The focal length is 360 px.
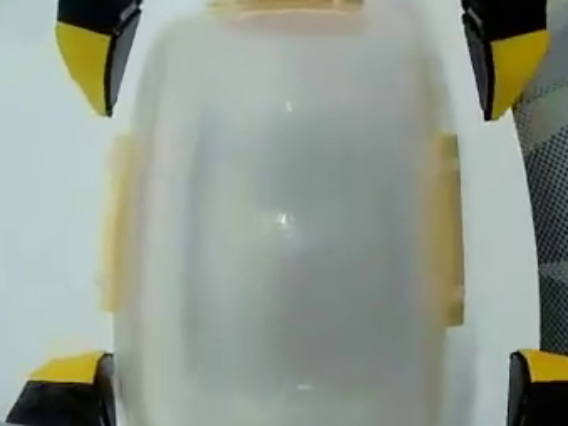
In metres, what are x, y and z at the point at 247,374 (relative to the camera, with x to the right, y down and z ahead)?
(-0.021, 0.082, 0.167)

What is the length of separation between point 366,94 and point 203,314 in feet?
0.479

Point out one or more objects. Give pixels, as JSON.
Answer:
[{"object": "clear plastic container", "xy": [280, 238]}]

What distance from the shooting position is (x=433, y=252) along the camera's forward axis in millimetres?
167

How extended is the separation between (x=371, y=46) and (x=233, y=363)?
192mm

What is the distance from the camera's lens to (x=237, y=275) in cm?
17.6

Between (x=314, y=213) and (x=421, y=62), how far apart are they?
11.1cm

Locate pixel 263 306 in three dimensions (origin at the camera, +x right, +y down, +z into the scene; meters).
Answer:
(-0.011, 0.046, 0.172)

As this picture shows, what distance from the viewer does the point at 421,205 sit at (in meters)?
0.172

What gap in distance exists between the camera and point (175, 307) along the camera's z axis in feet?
0.578

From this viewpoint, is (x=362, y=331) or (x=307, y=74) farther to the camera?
(x=307, y=74)

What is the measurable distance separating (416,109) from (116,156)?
0.176m

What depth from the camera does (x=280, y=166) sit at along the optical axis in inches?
7.18

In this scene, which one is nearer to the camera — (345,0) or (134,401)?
(134,401)

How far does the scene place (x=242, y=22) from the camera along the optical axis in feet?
0.660

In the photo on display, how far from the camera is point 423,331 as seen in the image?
161 mm

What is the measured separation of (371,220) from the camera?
0.569 feet

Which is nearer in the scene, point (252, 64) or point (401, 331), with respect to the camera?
point (401, 331)
